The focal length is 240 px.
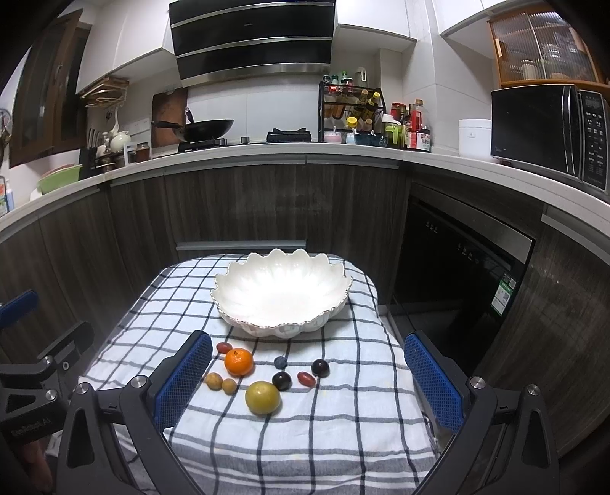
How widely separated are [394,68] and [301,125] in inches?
26.56

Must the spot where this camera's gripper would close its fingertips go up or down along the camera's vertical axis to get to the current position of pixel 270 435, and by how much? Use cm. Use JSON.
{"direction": "down", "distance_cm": 18.6}

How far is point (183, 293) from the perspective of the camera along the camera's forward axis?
52.1 cm

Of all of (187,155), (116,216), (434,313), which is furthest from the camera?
(116,216)

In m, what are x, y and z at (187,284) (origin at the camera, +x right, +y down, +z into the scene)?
(-0.315, 0.060, 0.556)

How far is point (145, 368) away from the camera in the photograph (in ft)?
1.008

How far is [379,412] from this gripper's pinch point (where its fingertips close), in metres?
0.237

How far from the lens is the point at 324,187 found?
85.2 centimetres

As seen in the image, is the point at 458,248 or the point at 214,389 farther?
the point at 458,248

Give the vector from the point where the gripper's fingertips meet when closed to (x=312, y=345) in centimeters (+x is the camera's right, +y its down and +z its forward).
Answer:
(0.6, 11.0, 26.4)

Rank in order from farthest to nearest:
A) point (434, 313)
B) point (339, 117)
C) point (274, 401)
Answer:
point (339, 117)
point (434, 313)
point (274, 401)

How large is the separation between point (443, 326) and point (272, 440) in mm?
595

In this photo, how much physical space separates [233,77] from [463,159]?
1.339 m

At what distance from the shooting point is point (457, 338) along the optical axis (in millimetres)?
535

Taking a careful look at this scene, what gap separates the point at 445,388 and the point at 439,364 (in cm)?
1.1

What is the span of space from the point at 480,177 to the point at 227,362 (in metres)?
0.599

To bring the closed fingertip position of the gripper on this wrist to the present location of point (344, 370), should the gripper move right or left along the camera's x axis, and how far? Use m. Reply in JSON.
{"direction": "right", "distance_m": 0.055}

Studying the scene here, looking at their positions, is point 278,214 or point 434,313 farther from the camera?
point 278,214

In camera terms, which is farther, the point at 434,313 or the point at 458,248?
the point at 434,313

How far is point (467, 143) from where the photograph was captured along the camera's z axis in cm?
67.9

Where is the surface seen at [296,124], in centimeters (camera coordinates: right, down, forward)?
(-7.2, -81.1, 121.5)

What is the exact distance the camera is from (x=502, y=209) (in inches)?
13.83

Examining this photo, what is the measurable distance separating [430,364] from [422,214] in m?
0.761

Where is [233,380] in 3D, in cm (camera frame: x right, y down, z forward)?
(-11.1, 17.6, 30.3)

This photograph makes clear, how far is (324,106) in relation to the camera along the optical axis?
100.7cm

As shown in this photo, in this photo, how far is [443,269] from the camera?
0.617 meters

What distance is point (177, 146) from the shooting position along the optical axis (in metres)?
1.197
